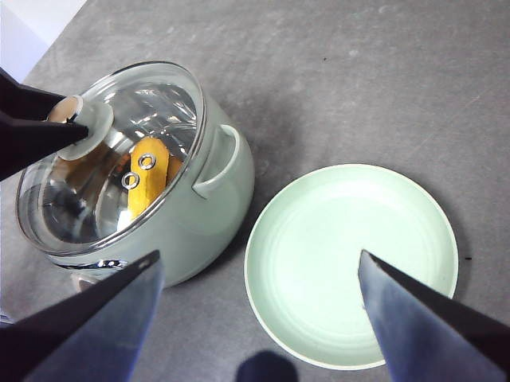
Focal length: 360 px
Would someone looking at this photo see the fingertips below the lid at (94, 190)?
Yes
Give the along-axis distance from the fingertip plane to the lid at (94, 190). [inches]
About 12.8 in
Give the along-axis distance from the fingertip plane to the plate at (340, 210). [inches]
About 9.5 in
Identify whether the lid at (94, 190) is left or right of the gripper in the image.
Left
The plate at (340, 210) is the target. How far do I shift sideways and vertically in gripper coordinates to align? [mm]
Right 87 mm / down 90 mm
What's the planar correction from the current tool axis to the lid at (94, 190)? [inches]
Left 8.6 in / down 3.9 in
